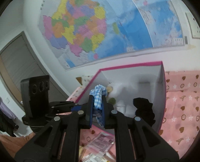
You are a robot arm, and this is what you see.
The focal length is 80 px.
lens-to-plastic packet at column 101, row 140 distance: 0.19 metres
point column 77, row 101 observed depth: 0.29 metres
closest to lens, point column 37, row 73 or point column 134, row 87: point column 134, row 87
point column 124, row 96 minus point column 152, row 32 depth: 0.15 metres
the scrunchie at column 98, row 94 depth from viewpoint: 0.12 metres
